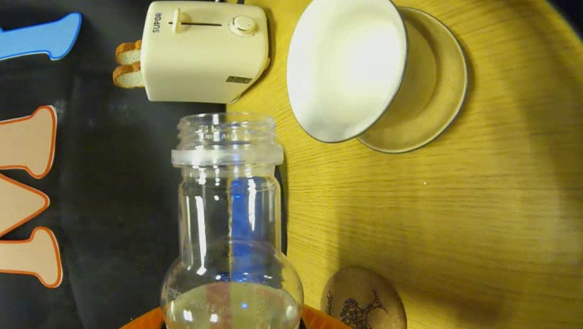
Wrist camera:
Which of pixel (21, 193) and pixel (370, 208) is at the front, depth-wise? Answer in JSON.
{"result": "pixel (370, 208)"}

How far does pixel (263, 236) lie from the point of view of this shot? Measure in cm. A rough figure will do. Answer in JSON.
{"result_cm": 9}

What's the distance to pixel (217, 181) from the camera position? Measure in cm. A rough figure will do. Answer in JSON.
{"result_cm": 9}

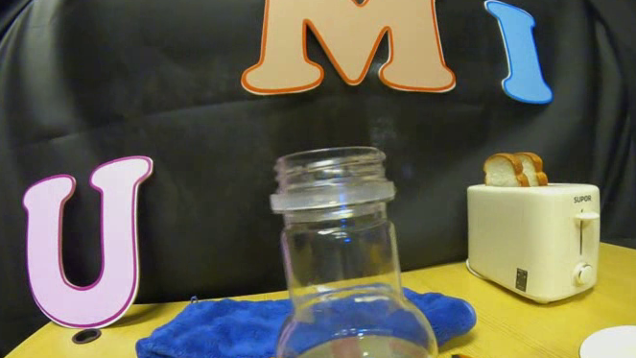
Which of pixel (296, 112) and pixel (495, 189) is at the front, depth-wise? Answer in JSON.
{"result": "pixel (495, 189)"}

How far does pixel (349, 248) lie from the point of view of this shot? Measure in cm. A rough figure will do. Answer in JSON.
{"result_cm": 9}

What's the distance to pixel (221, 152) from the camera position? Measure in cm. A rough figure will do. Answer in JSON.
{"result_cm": 51}

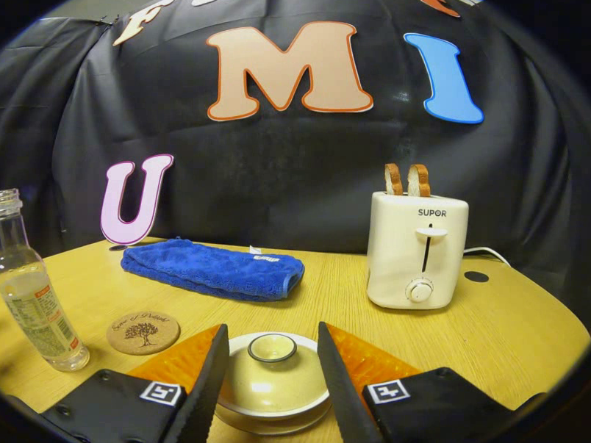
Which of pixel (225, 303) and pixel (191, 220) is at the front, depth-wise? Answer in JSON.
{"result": "pixel (225, 303)"}

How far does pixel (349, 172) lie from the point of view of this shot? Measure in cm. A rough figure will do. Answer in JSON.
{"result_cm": 55}

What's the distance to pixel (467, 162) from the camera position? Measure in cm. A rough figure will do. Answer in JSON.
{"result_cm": 48}

